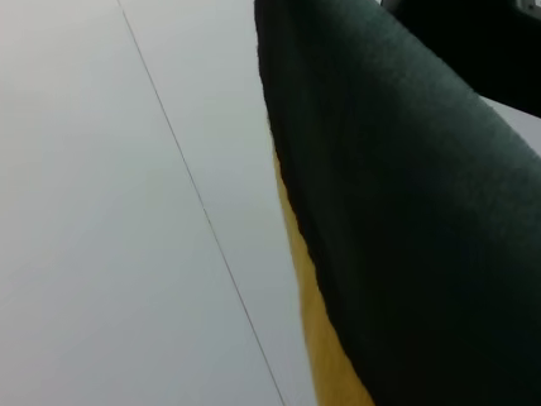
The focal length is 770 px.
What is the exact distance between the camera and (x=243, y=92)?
82.3cm

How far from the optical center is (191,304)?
64.2cm

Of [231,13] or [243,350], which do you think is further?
[231,13]

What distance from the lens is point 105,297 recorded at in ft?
1.972

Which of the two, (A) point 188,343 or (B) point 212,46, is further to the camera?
(B) point 212,46

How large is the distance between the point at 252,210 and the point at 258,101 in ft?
0.478

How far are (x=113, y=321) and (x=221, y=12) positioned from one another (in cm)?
42.3

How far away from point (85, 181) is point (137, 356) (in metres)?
0.158

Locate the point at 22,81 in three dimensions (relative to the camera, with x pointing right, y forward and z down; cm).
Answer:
(-21.3, 67.1, -10.4)

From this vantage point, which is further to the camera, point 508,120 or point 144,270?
point 508,120

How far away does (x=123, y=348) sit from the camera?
0.587 metres

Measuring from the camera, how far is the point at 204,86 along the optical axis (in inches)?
31.33

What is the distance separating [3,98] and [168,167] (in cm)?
15.2

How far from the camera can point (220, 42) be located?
848mm

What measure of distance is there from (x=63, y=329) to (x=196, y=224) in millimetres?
167

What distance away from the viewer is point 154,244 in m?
0.654

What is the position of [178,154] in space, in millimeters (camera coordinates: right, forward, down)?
(-86, 726, -45)

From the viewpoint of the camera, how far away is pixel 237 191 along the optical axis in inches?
29.15

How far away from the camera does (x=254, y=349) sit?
65.3 centimetres

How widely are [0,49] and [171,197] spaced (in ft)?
0.632

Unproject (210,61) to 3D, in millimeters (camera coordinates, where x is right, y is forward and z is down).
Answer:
(-63, 822, -150)
